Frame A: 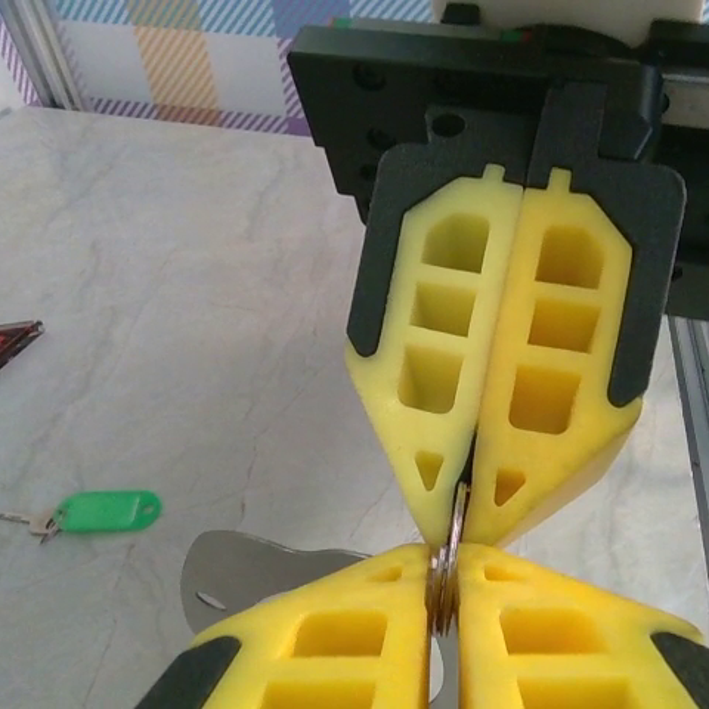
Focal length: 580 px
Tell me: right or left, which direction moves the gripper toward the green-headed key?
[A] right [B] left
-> [B] left
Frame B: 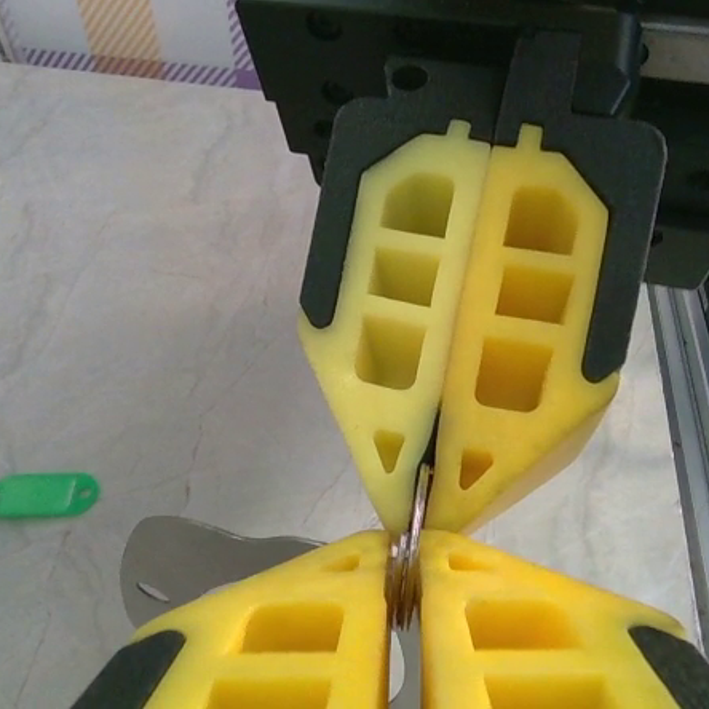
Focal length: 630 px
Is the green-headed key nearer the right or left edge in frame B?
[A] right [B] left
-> [B] left
